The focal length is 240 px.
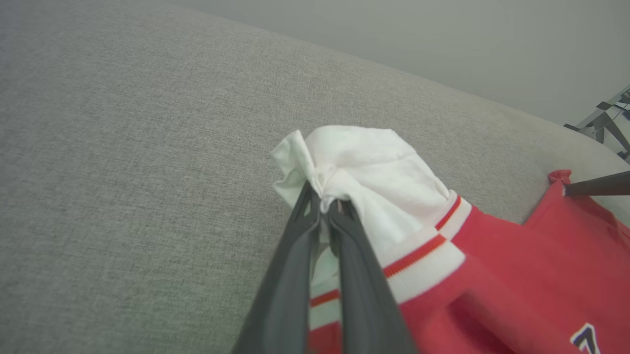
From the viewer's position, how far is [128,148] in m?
0.144

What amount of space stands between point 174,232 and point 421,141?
8.37 inches

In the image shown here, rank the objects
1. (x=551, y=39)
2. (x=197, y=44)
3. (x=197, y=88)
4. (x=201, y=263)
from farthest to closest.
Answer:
(x=551, y=39) → (x=197, y=44) → (x=197, y=88) → (x=201, y=263)

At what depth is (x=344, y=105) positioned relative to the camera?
0.232 m

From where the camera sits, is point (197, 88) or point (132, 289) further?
point (197, 88)

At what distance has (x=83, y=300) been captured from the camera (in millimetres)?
99

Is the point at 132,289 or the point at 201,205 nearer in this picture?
the point at 132,289

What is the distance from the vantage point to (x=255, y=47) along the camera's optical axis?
0.266 metres

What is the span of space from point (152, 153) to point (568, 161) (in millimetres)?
476

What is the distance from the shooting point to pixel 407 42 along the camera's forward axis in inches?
21.05

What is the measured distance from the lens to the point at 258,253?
0.129m

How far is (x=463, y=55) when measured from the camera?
21.53 inches

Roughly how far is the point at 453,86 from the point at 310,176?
2.174 feet

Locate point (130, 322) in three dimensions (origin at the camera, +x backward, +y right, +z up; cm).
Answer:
(-9.9, -7.9, -6.6)

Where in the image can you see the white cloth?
(364, 167)

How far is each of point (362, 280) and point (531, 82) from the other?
78.8 centimetres

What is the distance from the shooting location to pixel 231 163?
0.157 m

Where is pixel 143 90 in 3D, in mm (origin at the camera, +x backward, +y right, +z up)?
(-177, -128, 60)
